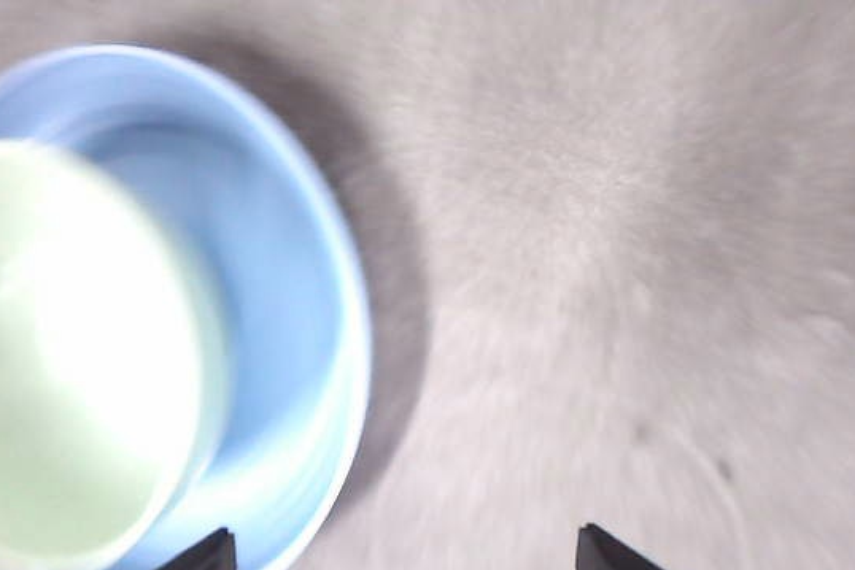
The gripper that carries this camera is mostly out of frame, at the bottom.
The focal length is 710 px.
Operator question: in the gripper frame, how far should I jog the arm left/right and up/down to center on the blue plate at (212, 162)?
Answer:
Left: 67mm, then up: 52mm.
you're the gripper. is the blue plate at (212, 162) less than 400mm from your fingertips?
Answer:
Yes.
